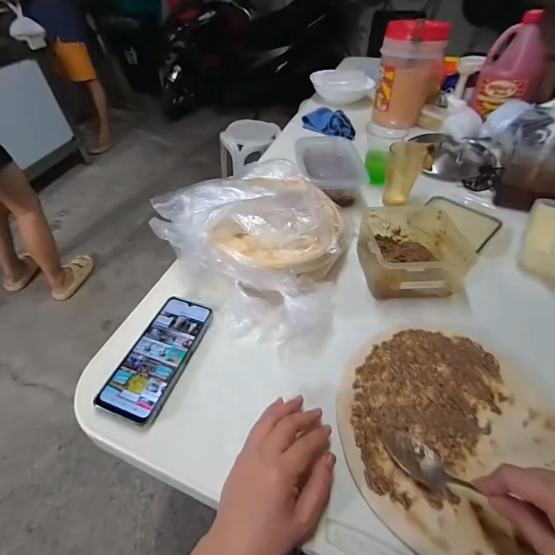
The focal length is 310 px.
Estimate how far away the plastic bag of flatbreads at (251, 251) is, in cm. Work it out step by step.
Edges: (150, 225), (353, 225)
Real size across the view ≈ 34.1 cm
Apparent size = 353 - 150 = 203 px
Distance from the camera = focal length * real size / apparent size = 310 * 34.1 / 203 = 52.1 cm
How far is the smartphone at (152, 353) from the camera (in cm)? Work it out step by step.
Edges: (190, 300), (120, 417)
Real size across the view ≈ 18.3 cm
Apparent size = sqrt((190 - 120)^2 + (417 - 300)^2) = 136 px
Distance from the camera = focal length * real size / apparent size = 310 * 18.3 / 136 = 41.7 cm
